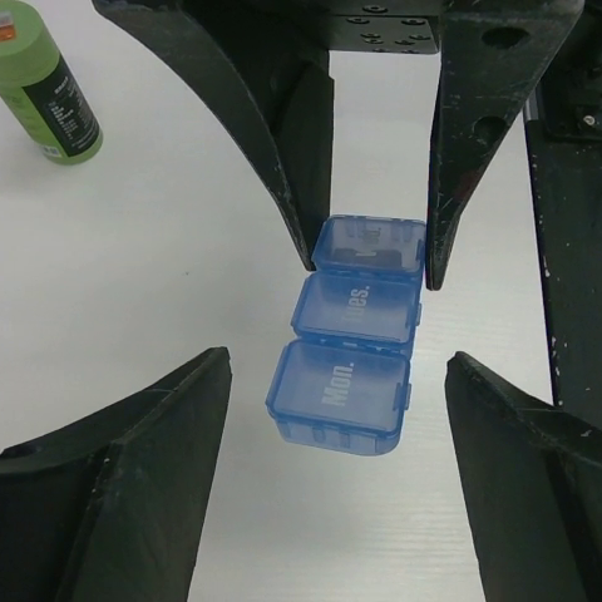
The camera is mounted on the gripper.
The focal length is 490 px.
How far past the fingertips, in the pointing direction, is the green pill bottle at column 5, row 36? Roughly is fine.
234 mm

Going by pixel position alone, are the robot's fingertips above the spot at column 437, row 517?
yes

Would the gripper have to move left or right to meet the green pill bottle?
left

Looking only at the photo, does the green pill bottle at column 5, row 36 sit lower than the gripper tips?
no

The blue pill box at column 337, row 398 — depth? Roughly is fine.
140 mm

